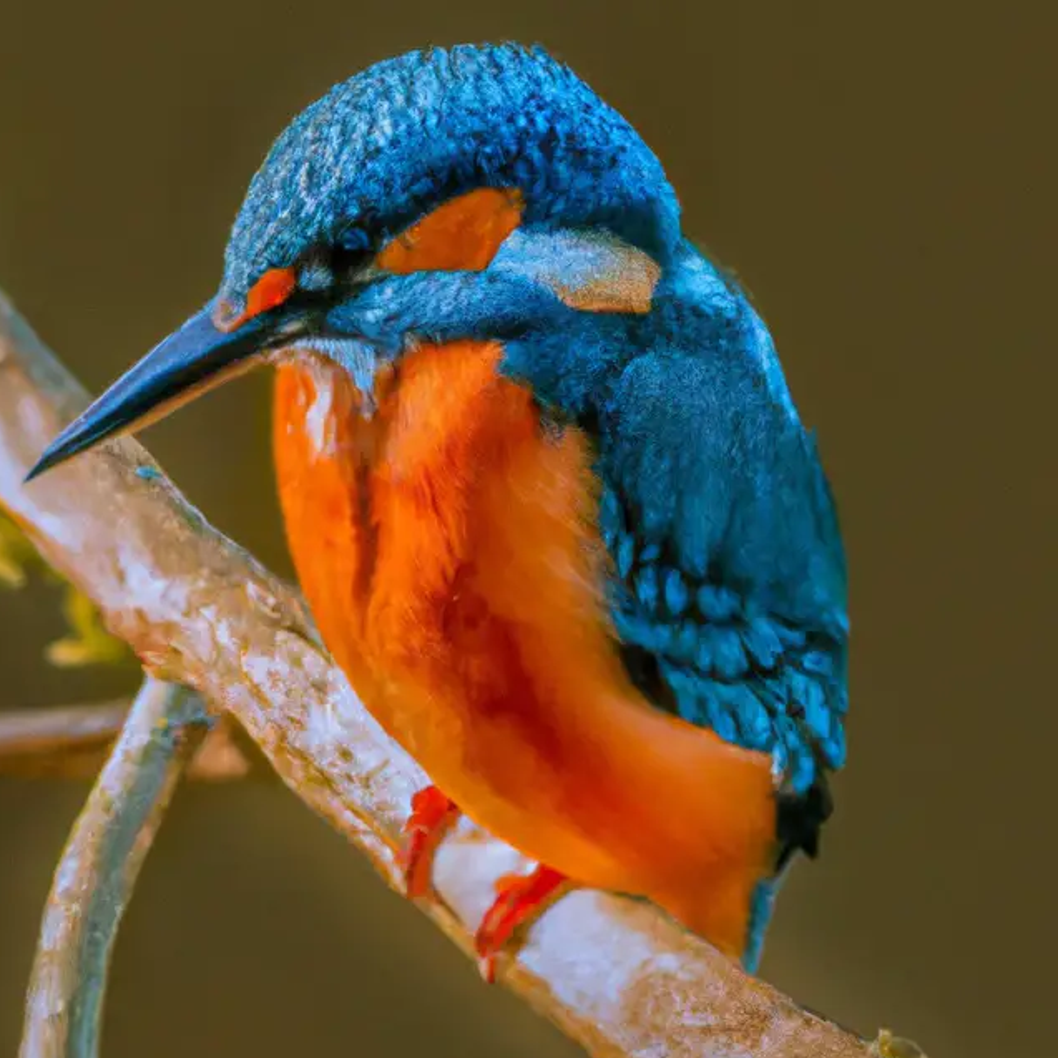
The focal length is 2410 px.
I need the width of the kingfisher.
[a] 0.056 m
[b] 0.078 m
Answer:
a
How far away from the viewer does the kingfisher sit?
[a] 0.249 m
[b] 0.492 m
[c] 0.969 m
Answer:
a
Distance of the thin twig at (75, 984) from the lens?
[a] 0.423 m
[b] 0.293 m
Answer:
b
